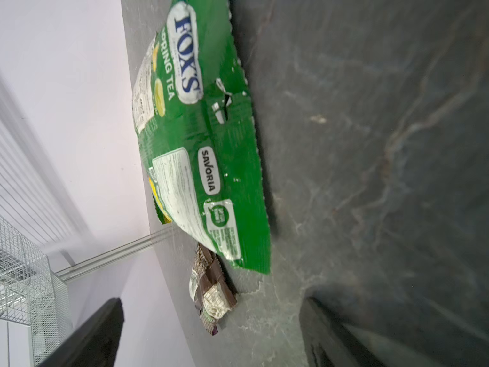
move needed by the fingertips to reach the green packet, gripper frame
A) left by 0.3 inches; down by 2.6 inches; forward by 1.8 inches
B) left by 0.3 inches; up by 2.6 inches; forward by 1.8 inches
B
